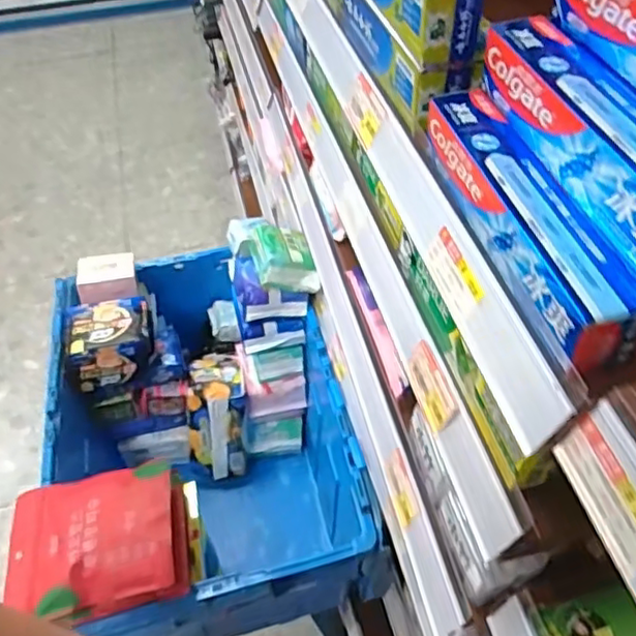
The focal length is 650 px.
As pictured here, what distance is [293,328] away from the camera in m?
1.084

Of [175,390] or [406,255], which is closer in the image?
[406,255]

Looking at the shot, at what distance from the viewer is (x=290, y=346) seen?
43.81 inches

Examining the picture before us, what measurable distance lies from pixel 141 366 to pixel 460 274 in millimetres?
758

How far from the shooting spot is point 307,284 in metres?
1.044

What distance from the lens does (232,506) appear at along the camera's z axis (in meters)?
1.169

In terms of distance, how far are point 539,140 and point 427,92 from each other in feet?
0.376

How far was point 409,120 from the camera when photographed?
0.473 metres

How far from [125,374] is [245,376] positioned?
8.06 inches

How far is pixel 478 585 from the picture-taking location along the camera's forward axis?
55.8 cm

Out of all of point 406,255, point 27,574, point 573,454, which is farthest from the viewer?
point 27,574

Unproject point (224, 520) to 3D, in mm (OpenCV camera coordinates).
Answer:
(-155, 339, 1146)

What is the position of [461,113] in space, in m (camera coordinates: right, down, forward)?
(0.094, -0.134, 0.409)

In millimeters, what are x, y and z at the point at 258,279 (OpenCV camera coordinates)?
(-94, -63, 1038)

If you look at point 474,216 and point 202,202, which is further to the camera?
point 202,202

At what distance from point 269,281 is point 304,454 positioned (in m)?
0.373

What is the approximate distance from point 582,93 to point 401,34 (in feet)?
0.557

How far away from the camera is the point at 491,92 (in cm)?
41.4

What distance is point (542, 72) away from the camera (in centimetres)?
35.8

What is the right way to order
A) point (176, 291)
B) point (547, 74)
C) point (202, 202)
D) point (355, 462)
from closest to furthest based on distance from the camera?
point (547, 74)
point (355, 462)
point (176, 291)
point (202, 202)

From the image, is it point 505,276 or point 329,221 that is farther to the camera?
point 329,221

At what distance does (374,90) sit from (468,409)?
0.876 feet

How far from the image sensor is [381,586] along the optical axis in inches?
36.63
